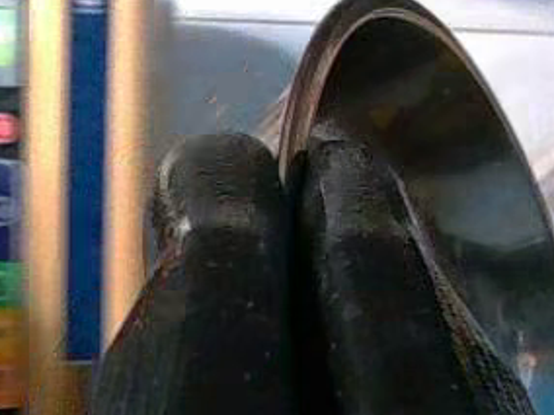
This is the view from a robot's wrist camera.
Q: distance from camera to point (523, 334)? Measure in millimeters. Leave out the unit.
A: 242
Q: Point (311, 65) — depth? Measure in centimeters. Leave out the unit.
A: 12.3
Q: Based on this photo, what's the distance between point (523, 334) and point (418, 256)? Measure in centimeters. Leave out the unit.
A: 17.9
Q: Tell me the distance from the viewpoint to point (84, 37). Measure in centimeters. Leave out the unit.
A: 30.4
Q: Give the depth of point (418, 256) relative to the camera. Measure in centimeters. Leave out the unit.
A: 7.6
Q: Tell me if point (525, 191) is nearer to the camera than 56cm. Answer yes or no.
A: Yes.
